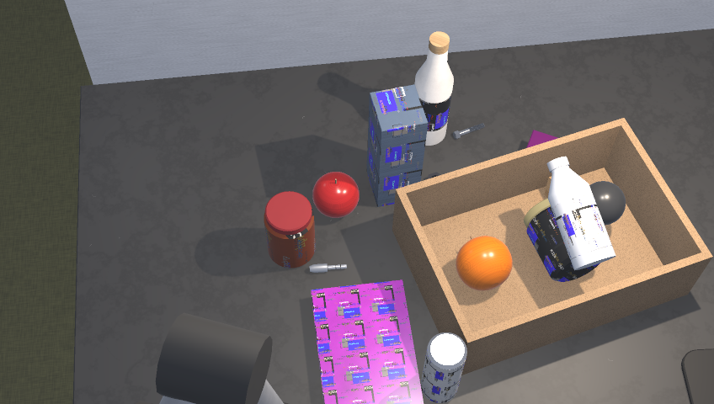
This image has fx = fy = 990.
The 3D distance between the box near (395, 141) and the bottle near (578, 216) comes to 0.9 feet.
The camera depth at the jar near (290, 229) is 4.7 feet.
The vector from the jar near (290, 229) to point (350, 183) has a length of 0.5 feet.
From the lens, the bottle near (578, 216) is about 4.5 feet away.
